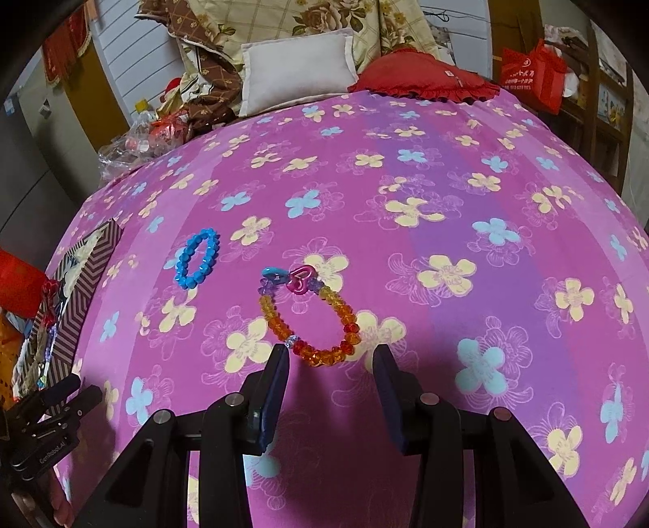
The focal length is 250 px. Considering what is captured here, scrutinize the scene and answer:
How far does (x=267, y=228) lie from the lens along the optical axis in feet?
0.760

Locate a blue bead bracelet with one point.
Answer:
[198,258]

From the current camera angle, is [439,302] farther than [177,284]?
No

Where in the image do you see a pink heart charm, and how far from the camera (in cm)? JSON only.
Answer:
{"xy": [295, 283], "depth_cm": 18.2}

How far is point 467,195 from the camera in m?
0.209

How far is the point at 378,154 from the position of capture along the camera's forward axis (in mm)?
279

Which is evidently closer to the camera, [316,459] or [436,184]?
[316,459]

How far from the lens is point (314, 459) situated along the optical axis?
0.114 meters

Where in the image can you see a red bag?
(531,75)

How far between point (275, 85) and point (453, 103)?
57.3 cm

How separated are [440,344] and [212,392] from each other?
0.153 metres

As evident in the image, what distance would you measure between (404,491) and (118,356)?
0.875ft

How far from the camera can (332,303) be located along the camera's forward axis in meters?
0.170

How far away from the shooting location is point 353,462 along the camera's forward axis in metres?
0.111

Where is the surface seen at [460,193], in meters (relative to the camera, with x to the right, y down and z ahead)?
(0.135, -0.096, 0.214)

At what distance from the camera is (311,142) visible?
33.7 centimetres

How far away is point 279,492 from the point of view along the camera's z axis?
0.105 meters

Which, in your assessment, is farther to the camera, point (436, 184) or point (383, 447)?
point (436, 184)

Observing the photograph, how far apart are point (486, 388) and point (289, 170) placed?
307 millimetres

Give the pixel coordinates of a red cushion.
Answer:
(426, 77)

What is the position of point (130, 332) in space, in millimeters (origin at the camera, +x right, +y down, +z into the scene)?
(-198, 45, 193)
